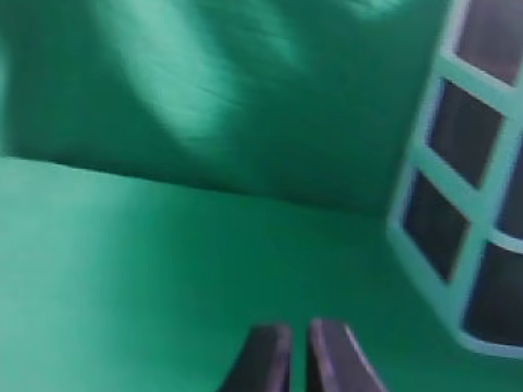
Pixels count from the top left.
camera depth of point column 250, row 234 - 72.1 centimetres.
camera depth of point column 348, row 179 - 80.8 centimetres.
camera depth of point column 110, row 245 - 63.6 centimetres.
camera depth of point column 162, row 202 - 74.0 centimetres.
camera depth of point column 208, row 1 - 71.5 centimetres.
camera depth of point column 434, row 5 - 74.1 centimetres.
